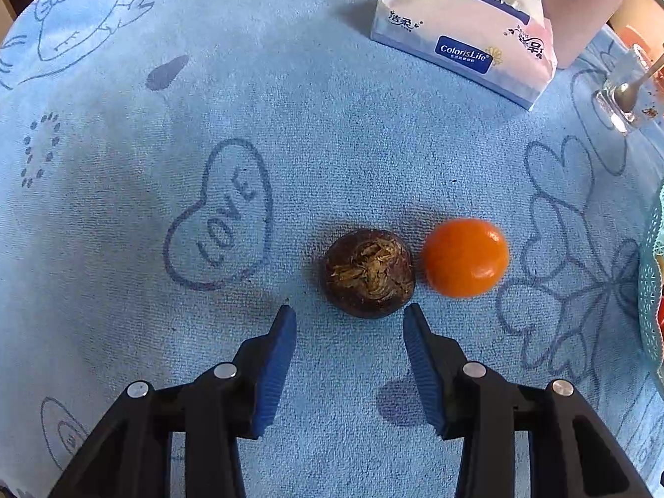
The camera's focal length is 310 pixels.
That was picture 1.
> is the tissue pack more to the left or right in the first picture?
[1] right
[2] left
[1]
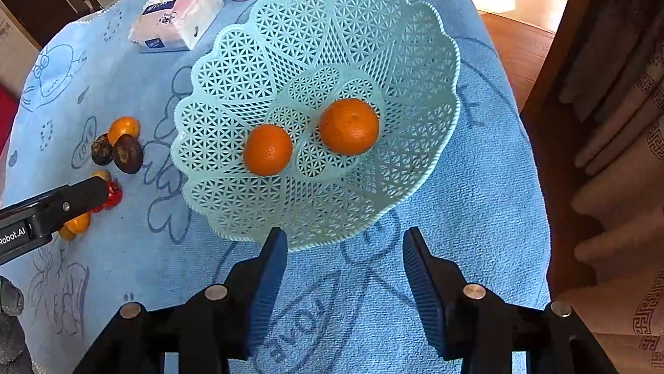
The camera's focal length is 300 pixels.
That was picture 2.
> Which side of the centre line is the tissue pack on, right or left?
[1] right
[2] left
[2]
